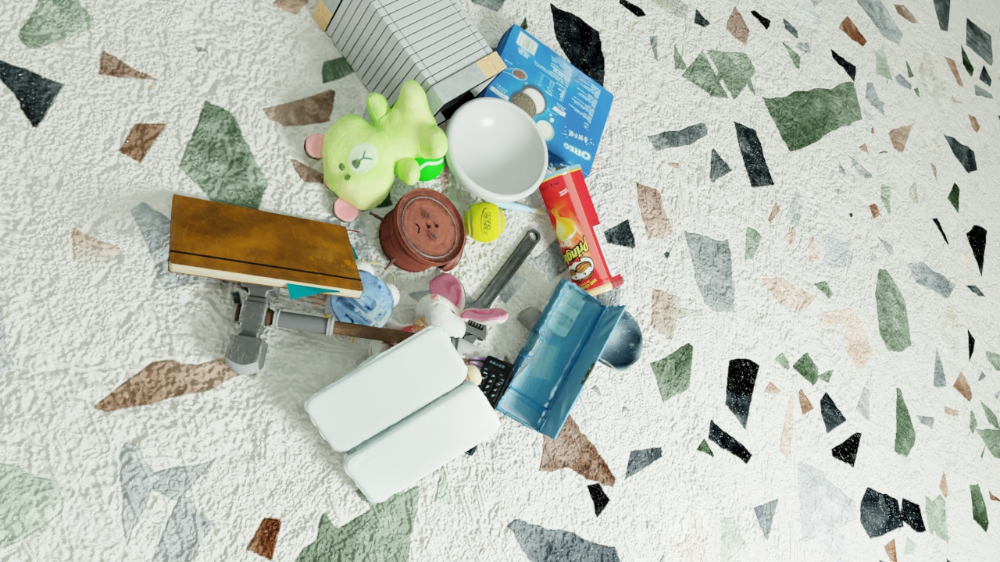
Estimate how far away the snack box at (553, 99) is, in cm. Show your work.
Edges: (496, 48), (603, 126)
Actual size parallel to the image plane ≈ 23.8 cm
Size in pixels = √((603 − 496)² + (126 − 48)²) = 132 px
Focal length ≈ 720 px
Distance = focal length × actual size / size in pixels = 720 × 23.8 / 132 = 129.8 cm
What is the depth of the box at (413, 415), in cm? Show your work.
Edges: (334, 450), (468, 366)
Actual size parallel to the image plane ≈ 20.8 cm
Size in pixels = √((468 − 334)² + (450 − 366)²) = 158 px
Distance = focal length × actual size / size in pixels = 720 × 20.8 / 158 = 94.8 cm
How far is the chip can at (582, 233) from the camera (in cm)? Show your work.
Edges: (555, 171), (602, 293)
Actual size parallel to the image plane ≈ 22.0 cm
Size in pixels = √((602 − 555)² + (293 − 171)²) = 131 px
Distance = focal length × actual size / size in pixels = 720 × 22.0 / 131 = 120.9 cm
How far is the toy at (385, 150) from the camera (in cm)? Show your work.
Edges: (323, 182), (434, 117)
Actual size parallel to the image plane ≈ 18.7 cm
Size in pixels = √((434 − 323)² + (182 − 117)²) = 129 px
Distance = focal length × actual size / size in pixels = 720 × 18.7 / 129 = 104.4 cm
